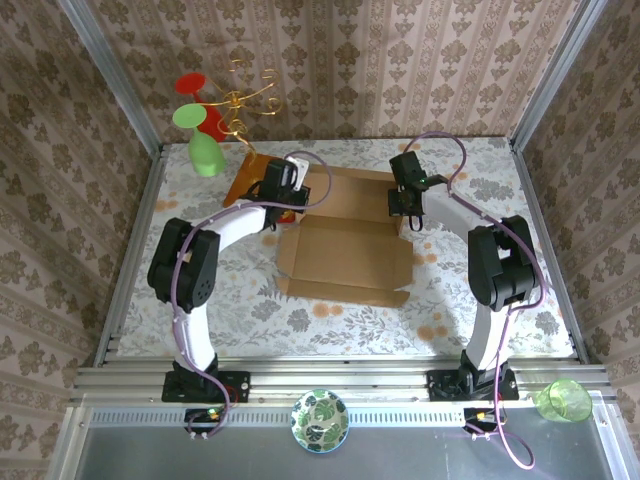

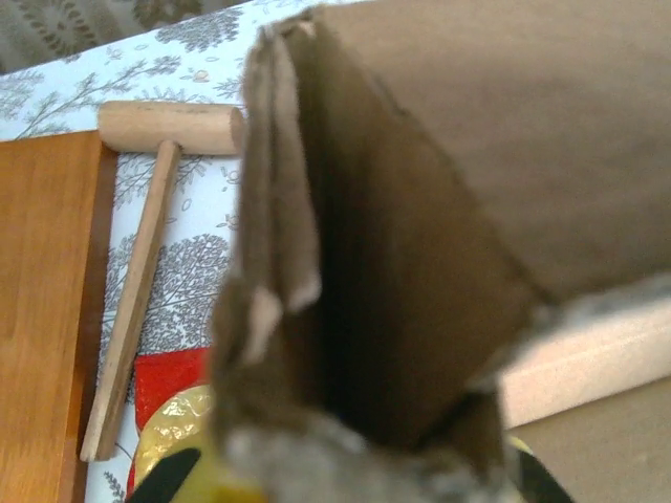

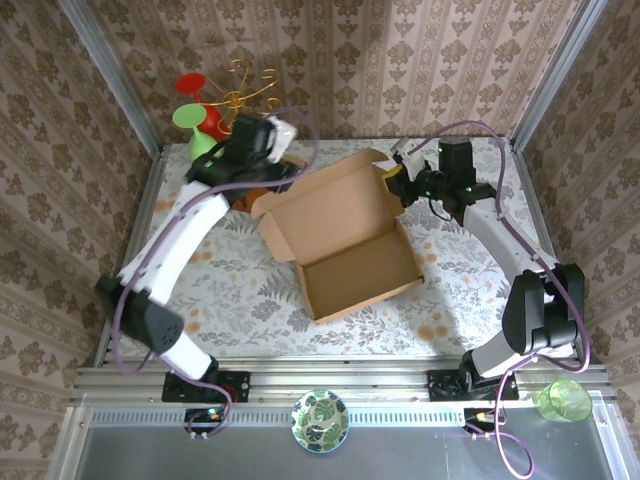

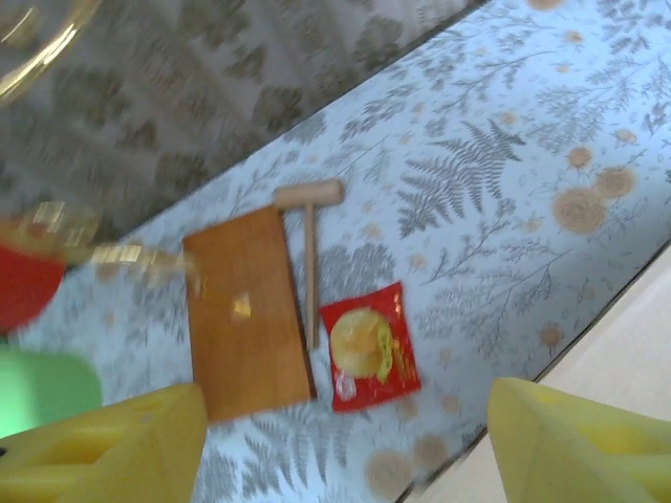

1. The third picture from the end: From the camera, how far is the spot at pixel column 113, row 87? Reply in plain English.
Relative to the camera, the spot at pixel column 113, row 87 sits at a depth of 10 inches.
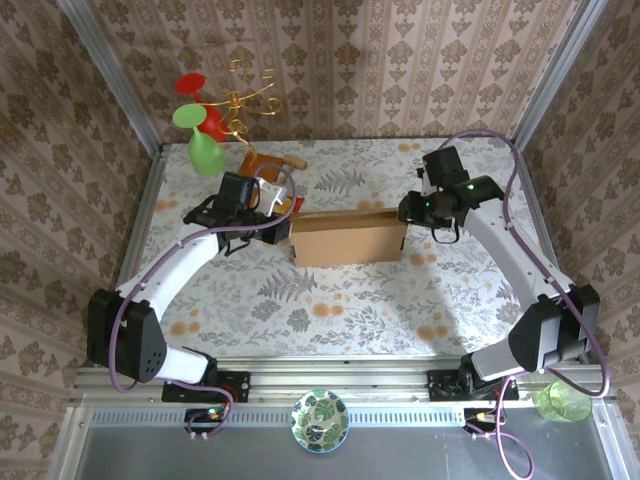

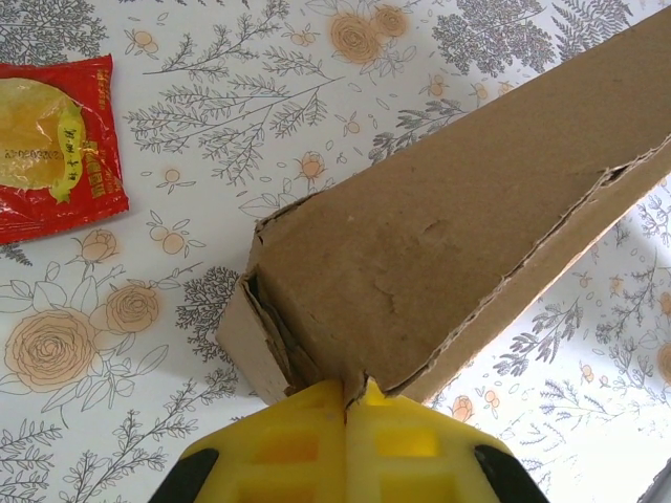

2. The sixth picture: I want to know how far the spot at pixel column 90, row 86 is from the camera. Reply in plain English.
The spot at pixel column 90, row 86 lies at roughly 9 inches from the camera.
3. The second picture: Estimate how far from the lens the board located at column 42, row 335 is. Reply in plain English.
The z-distance from the camera to the board located at column 42, row 335 is 7 inches.
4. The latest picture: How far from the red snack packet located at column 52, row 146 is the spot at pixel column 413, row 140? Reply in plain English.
The spot at pixel column 413, row 140 and the red snack packet located at column 52, row 146 sit about 9 inches from each other.
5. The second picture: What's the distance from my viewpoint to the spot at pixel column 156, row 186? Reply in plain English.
The spot at pixel column 156, row 186 has a depth from the camera of 8 inches.
